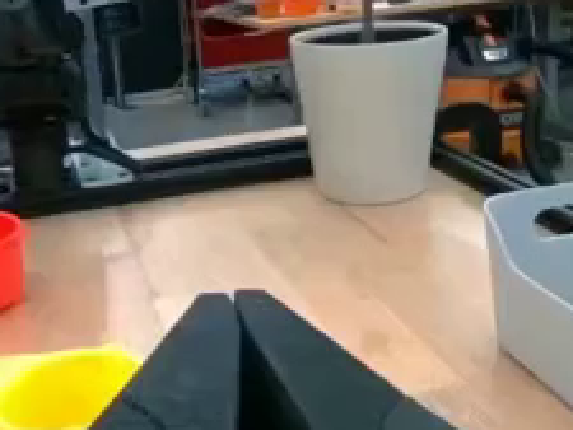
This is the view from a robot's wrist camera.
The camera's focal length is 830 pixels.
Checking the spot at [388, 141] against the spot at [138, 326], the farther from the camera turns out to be the spot at [388, 141].
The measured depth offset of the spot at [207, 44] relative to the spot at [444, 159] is 340.4 centimetres.
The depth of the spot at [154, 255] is 61.3 centimetres.
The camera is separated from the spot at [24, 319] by 51.6 centimetres.
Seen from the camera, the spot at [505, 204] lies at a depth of 49.3 centimetres.
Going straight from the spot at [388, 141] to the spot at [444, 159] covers 10.3 centimetres.
